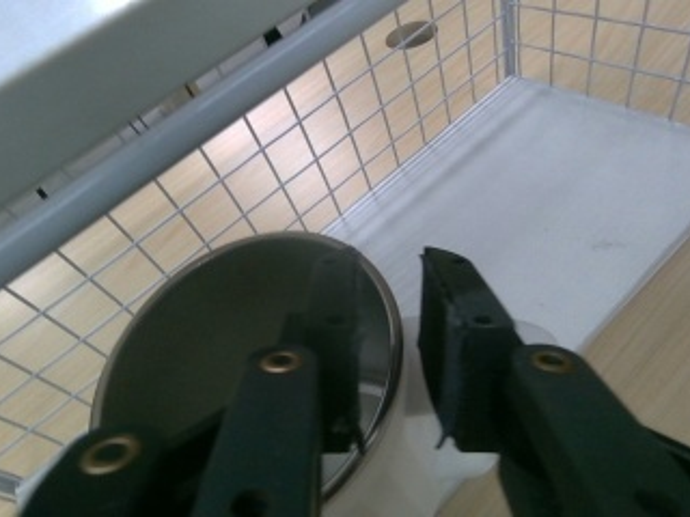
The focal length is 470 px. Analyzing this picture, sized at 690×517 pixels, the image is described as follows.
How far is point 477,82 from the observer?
35.8cm

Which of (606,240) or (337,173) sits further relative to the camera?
(337,173)

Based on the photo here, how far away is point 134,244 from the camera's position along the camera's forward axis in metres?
0.222

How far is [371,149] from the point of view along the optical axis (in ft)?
1.122

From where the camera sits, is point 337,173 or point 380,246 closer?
point 380,246

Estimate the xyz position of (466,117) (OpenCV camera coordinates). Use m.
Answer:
(0.082, -0.095, 0.316)

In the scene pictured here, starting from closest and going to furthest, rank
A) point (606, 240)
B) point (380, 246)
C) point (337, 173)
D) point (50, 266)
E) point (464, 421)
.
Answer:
point (464, 421)
point (606, 240)
point (380, 246)
point (337, 173)
point (50, 266)

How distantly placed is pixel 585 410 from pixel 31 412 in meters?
0.327

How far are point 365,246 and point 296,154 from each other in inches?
5.14

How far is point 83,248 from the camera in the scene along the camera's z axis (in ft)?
1.234

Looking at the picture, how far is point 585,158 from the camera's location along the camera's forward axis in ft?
0.864

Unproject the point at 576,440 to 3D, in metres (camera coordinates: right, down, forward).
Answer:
(0.028, 0.022, 0.056)

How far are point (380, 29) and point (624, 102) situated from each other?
0.789 feet

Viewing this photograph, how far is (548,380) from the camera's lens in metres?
0.067

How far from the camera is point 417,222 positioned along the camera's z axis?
270mm

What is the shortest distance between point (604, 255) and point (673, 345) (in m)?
0.049

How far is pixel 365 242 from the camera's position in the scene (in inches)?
10.76
